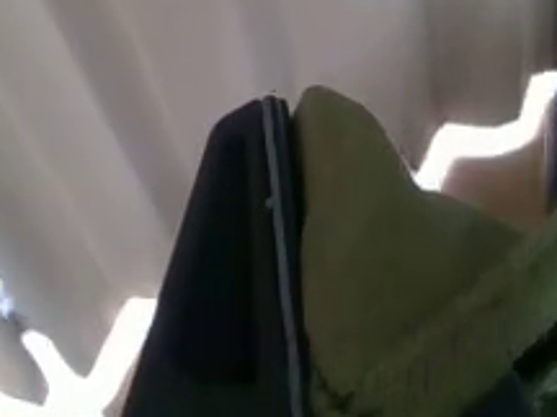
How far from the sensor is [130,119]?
3.077 ft

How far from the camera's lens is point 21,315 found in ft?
3.45

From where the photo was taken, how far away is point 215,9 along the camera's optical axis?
878mm

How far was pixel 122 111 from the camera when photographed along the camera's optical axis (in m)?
0.92

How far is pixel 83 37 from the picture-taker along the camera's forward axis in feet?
2.74

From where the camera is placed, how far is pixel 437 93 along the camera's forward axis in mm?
1183

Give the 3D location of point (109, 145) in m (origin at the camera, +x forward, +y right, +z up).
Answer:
(0.929, -0.190, 0.072)

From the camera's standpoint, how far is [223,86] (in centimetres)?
97.1

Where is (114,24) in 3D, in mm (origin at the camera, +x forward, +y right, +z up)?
(864, -172, 194)

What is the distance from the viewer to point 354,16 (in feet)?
3.32

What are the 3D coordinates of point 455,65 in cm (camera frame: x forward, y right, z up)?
(116.3, 23.8, 19.9)

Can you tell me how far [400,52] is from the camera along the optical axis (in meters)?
1.09

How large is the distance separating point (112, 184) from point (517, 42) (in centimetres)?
60.9
